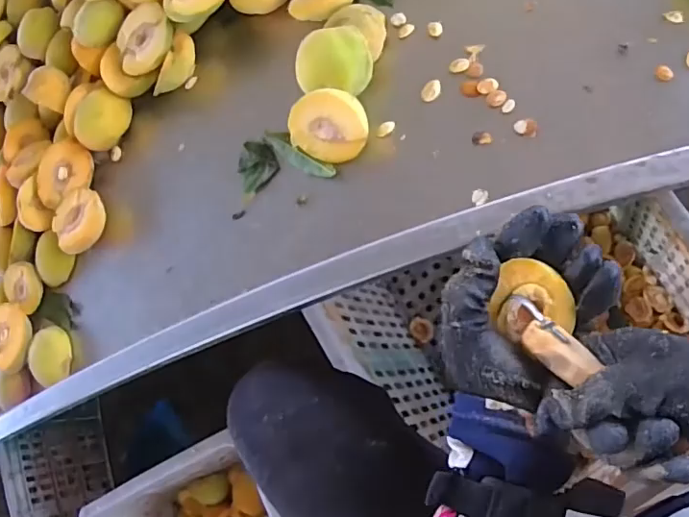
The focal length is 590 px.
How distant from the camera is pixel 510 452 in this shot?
0.305m

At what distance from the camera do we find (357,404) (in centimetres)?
42.7

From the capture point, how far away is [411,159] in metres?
0.456

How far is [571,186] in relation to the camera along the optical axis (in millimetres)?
345

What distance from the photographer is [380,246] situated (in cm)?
38.4

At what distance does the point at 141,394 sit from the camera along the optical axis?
97.7cm

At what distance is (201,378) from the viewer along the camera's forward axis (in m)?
0.912

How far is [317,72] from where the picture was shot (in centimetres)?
45.5

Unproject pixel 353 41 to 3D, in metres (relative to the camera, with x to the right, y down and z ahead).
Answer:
(-0.005, -0.168, 0.448)

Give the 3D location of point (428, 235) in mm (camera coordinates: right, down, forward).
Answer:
(54, -14, 377)

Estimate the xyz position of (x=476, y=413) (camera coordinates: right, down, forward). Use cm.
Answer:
(7.2, 8.7, 31.9)

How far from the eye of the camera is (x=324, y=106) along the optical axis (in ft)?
1.448

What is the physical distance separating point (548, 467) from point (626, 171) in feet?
0.619
